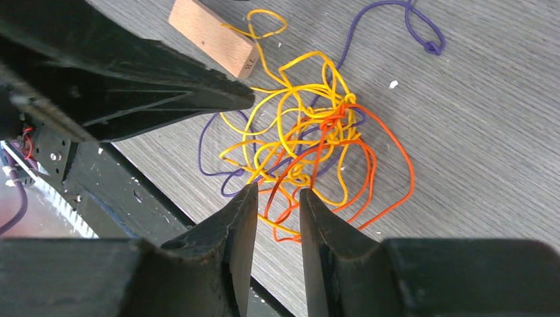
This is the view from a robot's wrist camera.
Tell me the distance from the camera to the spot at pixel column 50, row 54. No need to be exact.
Around 7 cm.
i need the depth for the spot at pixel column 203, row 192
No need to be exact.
Around 26 cm.
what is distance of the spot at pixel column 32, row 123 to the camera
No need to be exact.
Around 34 cm.
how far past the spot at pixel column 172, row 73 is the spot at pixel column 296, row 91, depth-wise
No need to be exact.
Around 9 cm.
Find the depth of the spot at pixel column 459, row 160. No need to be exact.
Around 17 cm.
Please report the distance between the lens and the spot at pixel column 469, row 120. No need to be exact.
Around 16 cm.
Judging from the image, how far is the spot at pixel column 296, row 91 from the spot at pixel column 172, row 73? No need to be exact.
Around 11 cm.
